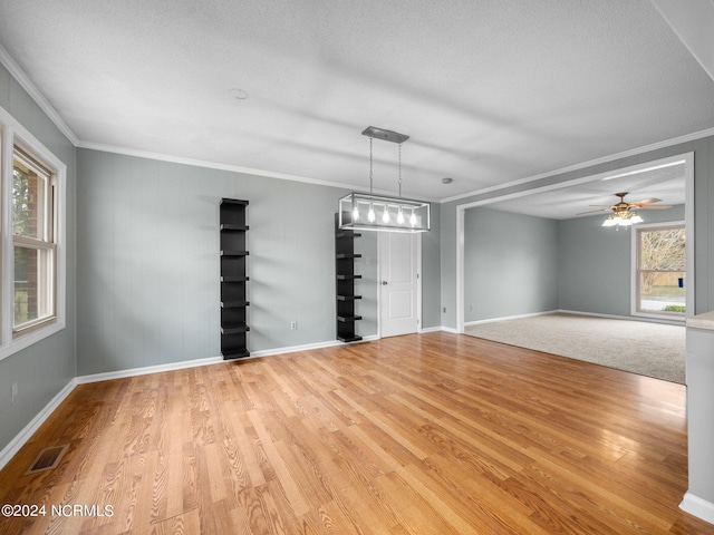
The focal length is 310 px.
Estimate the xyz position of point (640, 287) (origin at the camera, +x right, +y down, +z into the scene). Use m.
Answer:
(6.59, 0.45, 7.30)

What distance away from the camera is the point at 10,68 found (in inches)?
81.9

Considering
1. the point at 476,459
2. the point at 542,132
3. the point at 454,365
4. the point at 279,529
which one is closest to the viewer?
the point at 279,529

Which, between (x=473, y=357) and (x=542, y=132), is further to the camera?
(x=473, y=357)

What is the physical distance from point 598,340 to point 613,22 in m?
5.10

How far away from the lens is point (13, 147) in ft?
7.45

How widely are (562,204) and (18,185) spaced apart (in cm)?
818

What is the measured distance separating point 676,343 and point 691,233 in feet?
9.56

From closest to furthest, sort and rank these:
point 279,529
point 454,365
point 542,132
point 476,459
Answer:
point 279,529, point 476,459, point 542,132, point 454,365

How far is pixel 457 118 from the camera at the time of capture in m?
2.88

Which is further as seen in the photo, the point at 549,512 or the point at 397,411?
the point at 397,411

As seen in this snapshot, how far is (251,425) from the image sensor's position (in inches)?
97.7

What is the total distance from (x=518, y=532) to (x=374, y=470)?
2.56 feet

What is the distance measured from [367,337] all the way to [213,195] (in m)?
3.20

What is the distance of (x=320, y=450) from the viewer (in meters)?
2.11

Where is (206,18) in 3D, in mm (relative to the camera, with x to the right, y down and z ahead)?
(-831, -1380, 1743)

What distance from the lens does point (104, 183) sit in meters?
3.55

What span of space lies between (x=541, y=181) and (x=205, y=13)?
460 cm

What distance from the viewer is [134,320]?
3660 millimetres

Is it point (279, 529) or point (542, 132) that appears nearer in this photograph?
point (279, 529)

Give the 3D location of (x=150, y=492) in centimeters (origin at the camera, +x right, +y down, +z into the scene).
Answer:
(-114, 123, 173)

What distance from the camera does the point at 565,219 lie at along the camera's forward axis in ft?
28.0

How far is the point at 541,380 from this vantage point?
3.42 metres
